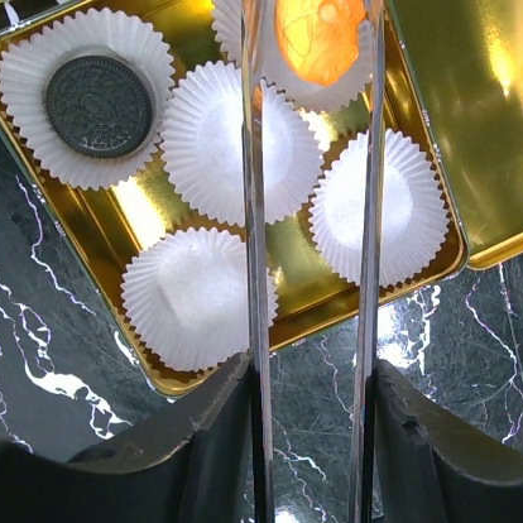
Question: I'd like to know the width of the black cookie near (97, 104). No need to be exact. Write numbers in words.
Answer: Forty-nine millimetres.

Question: Tell me the distance between the camera and the black cookie near (97, 104). No need to be exact. Write numbers in words.
Answer: Two hundred twenty-seven millimetres.

Question: What is the depth value of the yellow tray near (111, 224)? No need to be exact. Write numbers in words.
Answer: Two hundred fifty-two millimetres.

